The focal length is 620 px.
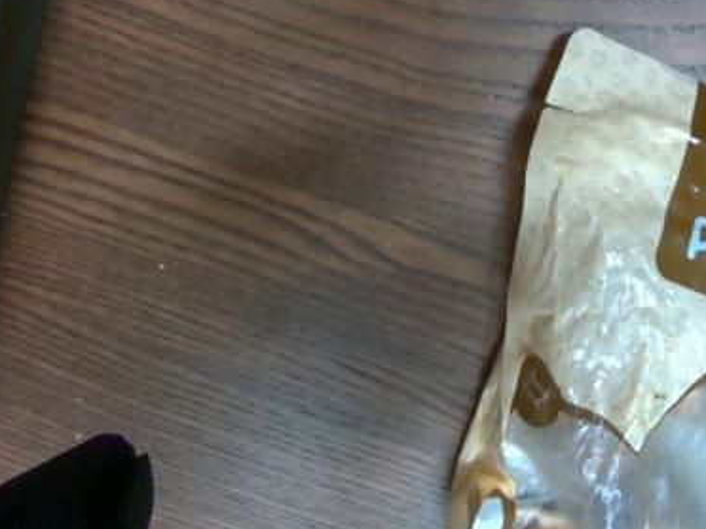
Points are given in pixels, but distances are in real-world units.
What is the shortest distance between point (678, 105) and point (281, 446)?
0.603ft

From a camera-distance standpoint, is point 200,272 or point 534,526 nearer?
point 534,526

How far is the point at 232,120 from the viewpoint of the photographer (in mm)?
215

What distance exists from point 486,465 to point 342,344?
0.219ft

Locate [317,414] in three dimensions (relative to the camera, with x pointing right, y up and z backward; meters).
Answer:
(-0.012, -0.056, -0.235)

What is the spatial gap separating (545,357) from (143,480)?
0.12 metres

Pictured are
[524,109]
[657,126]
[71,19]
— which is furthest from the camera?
[71,19]

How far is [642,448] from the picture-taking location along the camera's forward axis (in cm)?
17.5

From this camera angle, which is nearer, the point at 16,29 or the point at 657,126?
the point at 657,126

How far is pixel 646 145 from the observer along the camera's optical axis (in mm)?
169

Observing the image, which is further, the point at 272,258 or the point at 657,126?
the point at 272,258

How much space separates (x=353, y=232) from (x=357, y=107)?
4.3 cm

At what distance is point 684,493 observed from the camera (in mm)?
179

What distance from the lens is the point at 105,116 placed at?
0.732 feet

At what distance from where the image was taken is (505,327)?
19.5 centimetres

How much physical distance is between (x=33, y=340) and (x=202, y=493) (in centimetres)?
8.6

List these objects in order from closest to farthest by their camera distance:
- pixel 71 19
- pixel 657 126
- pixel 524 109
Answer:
pixel 657 126 → pixel 524 109 → pixel 71 19

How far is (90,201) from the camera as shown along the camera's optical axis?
23.1 centimetres

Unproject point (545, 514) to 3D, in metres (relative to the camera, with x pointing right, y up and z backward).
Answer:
(0.065, -0.084, -0.200)

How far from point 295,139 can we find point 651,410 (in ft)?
0.47

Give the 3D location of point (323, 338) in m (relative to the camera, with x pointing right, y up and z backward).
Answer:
(-0.010, -0.027, -0.228)

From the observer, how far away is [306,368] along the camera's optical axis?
232 millimetres

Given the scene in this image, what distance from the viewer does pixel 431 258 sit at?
0.702 feet
